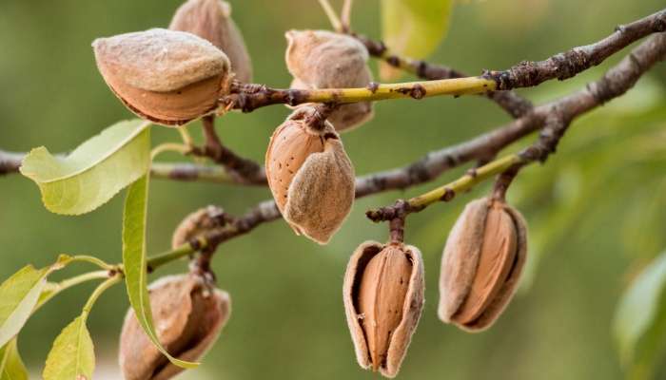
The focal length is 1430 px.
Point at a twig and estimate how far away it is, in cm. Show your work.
Pixel: (343, 96)
Edge pixels: (220, 100), (496, 85)
Size in the image = √((496 − 220)² + (100 − 85)²) = 276 px
Real size ≈ 7.4 cm
Distance = focal length × real size / size in the image = 1430 × 7.4 / 276 = 38.3 cm
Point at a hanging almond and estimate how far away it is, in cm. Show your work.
Pixel: (164, 73)
Edge pixels: (95, 57), (227, 88)
Size in the image = √((227 − 95)² + (88 − 57)²) = 136 px
Real size ≈ 3.8 cm
Distance = focal length × real size / size in the image = 1430 × 3.8 / 136 = 40.0 cm
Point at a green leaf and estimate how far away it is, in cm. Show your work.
Pixel: (138, 261)
Edge pixels: (130, 185), (172, 362)
Size in the image = √((172 − 130)² + (362 − 185)²) = 182 px
Real size ≈ 5.6 cm
Distance = focal length × real size / size in the image = 1430 × 5.6 / 182 = 44.0 cm
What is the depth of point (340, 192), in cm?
40.4
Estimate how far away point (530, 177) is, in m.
0.64
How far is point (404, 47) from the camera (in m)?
0.56
